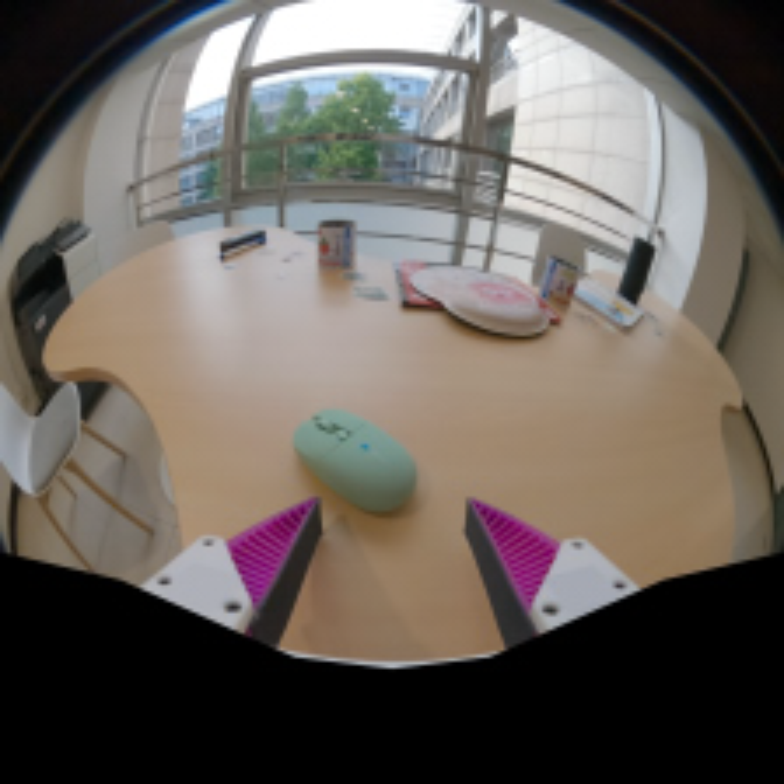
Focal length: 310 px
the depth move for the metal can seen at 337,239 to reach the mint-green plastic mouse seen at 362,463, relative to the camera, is closer
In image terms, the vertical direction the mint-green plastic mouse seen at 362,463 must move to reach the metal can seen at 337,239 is up.
